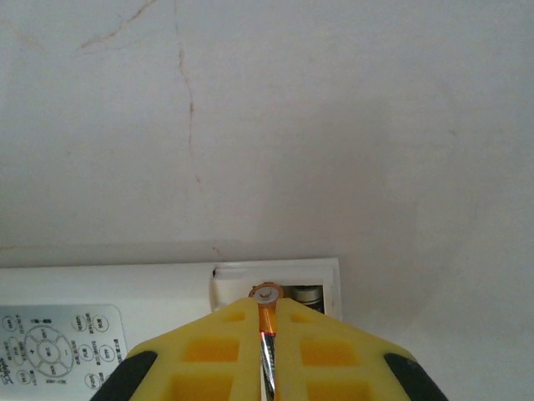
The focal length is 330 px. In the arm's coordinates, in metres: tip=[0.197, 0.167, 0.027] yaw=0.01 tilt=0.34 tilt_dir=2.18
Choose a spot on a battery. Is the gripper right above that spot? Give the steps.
Battery: at (267, 296)
Where the gripper would land: (275, 302)
Offset right in the picture ≈ -0.001 m
Offset up in the picture ≈ 0.007 m
Picture right, in the arm's axes = (cos(yaw), sin(yaw)) = (cos(0.01), sin(0.01)) = (1.000, 0.010)
Picture up, in the arm's axes = (-sin(yaw), cos(yaw)) = (-0.010, 1.000)
Move = offset right * picture right + offset up * picture up = -0.001 * (1.000, 0.010) + 0.007 * (-0.010, 1.000) = (-0.001, 0.007) m
New position = tip + move = (0.197, 0.167) + (-0.001, 0.007) = (0.196, 0.174) m
Length of the move = sqrt((-0.001)^2 + 0.007^2) = 0.007 m
Lined up (within 0.02 m)? 0.007 < 0.02, so yes
